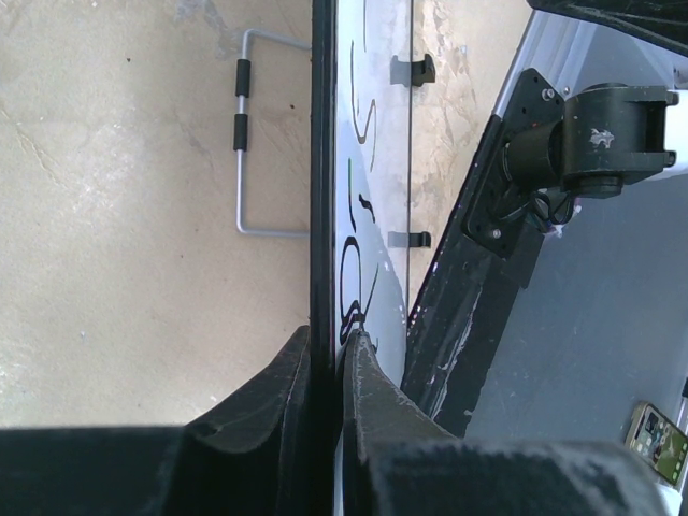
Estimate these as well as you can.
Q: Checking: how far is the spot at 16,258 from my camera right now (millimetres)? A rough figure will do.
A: Its depth is about 285 millimetres.
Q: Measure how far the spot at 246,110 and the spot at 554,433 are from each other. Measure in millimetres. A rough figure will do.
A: Roughly 479 millimetres.
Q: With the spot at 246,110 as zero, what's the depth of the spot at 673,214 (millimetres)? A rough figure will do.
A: Roughly 287 millimetres.
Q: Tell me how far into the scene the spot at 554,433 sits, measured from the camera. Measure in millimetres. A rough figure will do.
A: It's 523 millimetres away.
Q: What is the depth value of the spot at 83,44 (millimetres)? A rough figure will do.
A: 299 millimetres or so.
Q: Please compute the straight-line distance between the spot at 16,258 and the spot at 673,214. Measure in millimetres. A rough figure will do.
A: Just about 758 millimetres.
